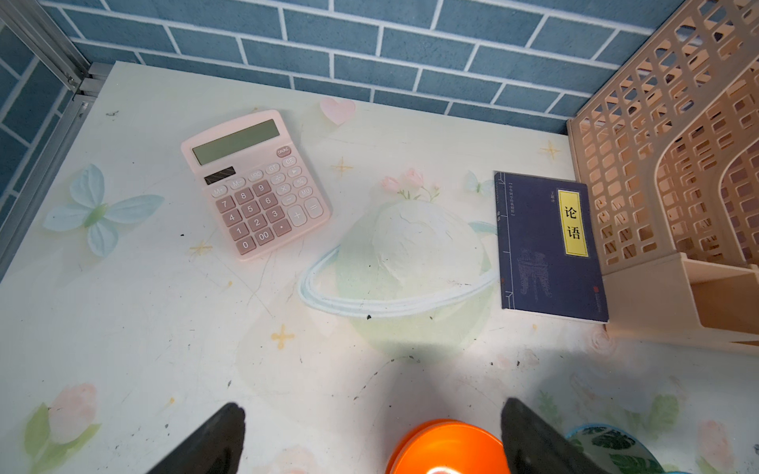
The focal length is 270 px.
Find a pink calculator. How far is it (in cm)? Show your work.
Location: (257, 181)
Endpoints: (225, 122), (287, 242)
Size in the image = sqrt((287 - 225)^2 + (242 - 122)^2) = 135 px
Real size: about 14.8 cm
Depth = focal length * real size / size in the image = 270 * 14.8 / 135 = 29.6 cm
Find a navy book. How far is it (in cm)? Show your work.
Location: (552, 282)
Endpoints: (547, 178), (555, 315)
Size in the image = sqrt((555 - 547)^2 + (315 - 178)^2) = 137 px
Real size: about 18.1 cm
Depth = focal length * real size / size in the image = 270 * 18.1 / 137 = 35.7 cm
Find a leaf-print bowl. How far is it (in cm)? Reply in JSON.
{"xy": [620, 455], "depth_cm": 24.8}
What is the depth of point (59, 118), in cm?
35.3
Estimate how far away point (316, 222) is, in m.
0.314
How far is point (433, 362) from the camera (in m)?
0.293
